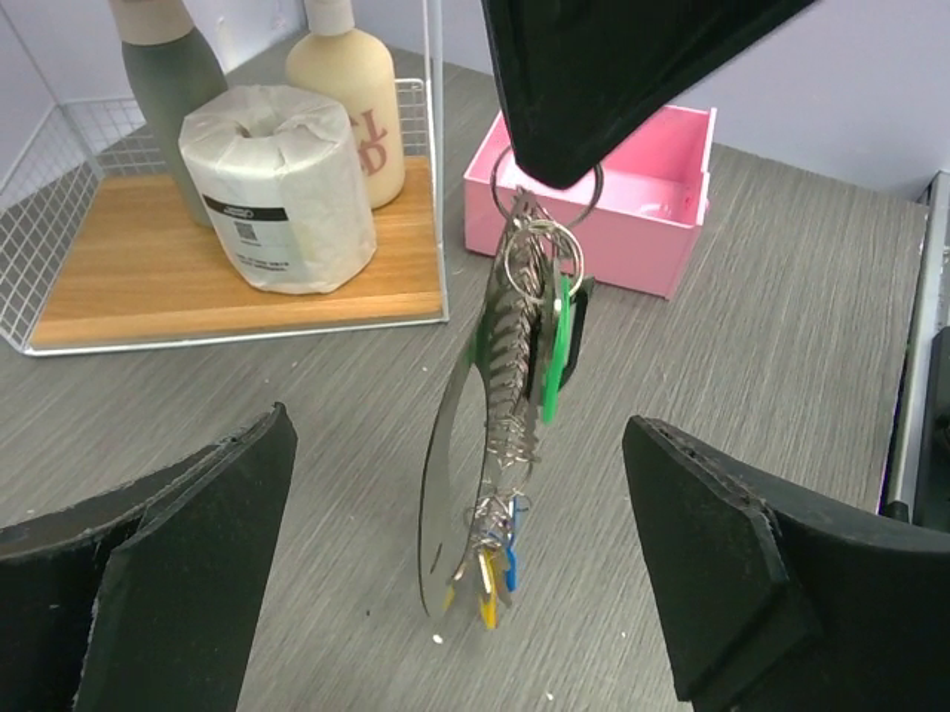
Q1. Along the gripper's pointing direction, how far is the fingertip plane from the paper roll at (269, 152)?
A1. 23.6 cm.

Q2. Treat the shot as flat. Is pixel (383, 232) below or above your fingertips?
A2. Above.

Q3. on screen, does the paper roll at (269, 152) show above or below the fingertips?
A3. Above.

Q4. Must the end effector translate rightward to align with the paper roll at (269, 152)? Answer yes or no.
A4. No.

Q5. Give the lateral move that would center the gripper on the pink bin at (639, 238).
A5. 11.9 cm right.

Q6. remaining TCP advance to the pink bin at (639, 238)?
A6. 24.2 cm.

